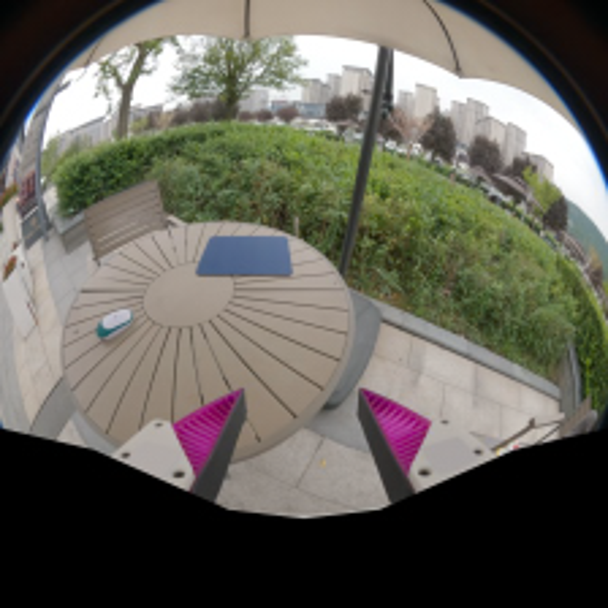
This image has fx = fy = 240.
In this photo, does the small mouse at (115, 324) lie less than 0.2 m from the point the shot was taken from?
No
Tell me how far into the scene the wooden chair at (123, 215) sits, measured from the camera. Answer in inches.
~34.6 in
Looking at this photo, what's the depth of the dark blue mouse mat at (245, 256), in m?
~0.634 m
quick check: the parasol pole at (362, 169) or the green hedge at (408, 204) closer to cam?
The parasol pole
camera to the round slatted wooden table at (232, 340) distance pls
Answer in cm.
~43.3 cm
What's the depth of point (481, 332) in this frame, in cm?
~149.2 cm
